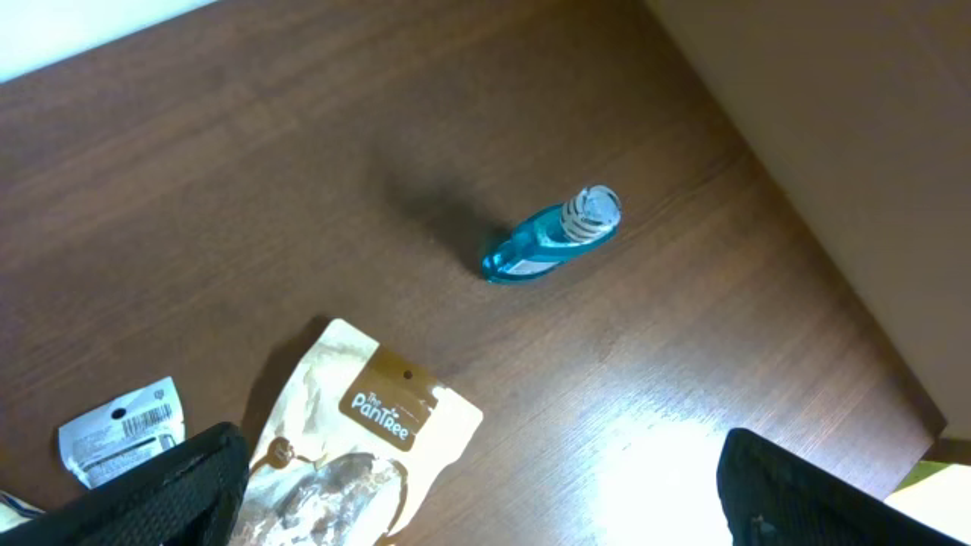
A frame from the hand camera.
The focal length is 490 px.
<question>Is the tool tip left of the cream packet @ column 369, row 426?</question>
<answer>No</answer>
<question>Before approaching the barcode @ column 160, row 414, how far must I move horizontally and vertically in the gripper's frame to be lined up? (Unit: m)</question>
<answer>To line the gripper up with the barcode @ column 160, row 414 in its own frame, it should move 0.249 metres to the left and 0.186 metres down.</answer>
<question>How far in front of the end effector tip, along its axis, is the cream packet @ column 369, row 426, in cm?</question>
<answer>22.9 centimetres along the approach axis.</answer>
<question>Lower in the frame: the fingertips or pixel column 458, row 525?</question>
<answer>Pixel column 458, row 525 is lower in the frame.</answer>
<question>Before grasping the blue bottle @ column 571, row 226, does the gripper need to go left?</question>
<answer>No</answer>
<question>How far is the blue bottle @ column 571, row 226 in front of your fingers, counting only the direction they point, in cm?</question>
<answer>24.0 centimetres from the fingertips.</answer>
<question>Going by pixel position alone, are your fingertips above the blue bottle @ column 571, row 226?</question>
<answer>No.</answer>
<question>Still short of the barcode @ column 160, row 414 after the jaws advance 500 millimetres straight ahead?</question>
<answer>No</answer>
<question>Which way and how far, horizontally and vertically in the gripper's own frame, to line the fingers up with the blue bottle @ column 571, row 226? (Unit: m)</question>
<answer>To line the gripper up with the blue bottle @ column 571, row 226 in its own frame, it should move 0.058 metres to the right and 0.038 metres down.</answer>
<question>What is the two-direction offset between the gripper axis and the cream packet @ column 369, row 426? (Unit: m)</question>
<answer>Move 0.090 metres to the left and 0.201 metres down.</answer>
